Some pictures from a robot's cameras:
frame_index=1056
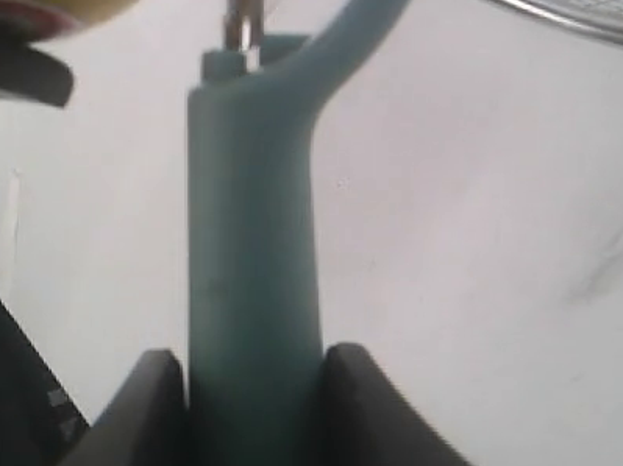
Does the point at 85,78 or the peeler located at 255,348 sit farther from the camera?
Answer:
point at 85,78
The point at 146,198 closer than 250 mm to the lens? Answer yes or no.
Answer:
No.
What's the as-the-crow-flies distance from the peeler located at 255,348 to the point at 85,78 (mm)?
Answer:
359
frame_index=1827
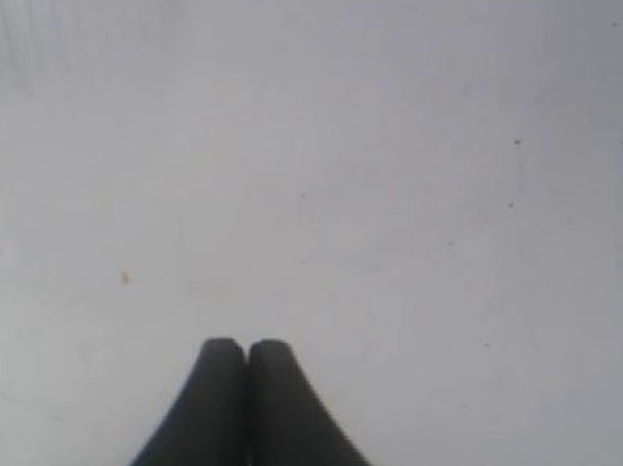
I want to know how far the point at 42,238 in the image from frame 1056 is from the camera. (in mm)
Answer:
441
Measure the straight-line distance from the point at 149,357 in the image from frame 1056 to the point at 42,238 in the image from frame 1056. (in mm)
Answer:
359
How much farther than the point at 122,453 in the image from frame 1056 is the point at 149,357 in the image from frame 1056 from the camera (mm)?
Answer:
26
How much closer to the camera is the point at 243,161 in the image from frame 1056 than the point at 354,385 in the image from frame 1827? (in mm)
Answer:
139
